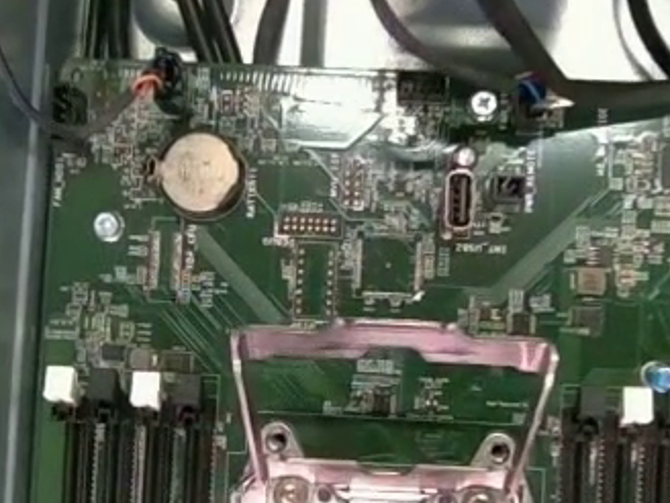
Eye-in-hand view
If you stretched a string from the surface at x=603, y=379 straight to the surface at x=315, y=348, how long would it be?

approx. 0.073 m

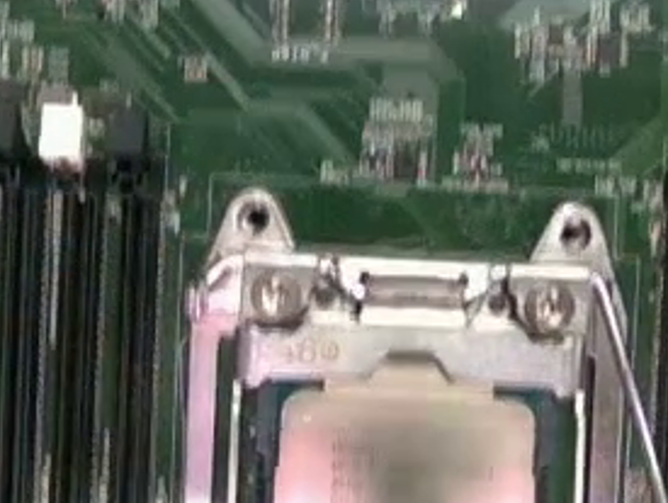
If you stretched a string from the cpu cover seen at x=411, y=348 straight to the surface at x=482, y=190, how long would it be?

approx. 0.030 m

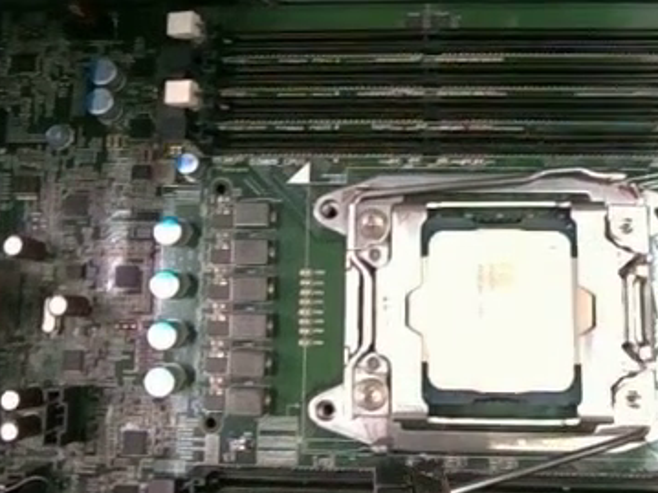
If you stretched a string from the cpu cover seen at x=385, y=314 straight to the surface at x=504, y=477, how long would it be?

approx. 0.054 m

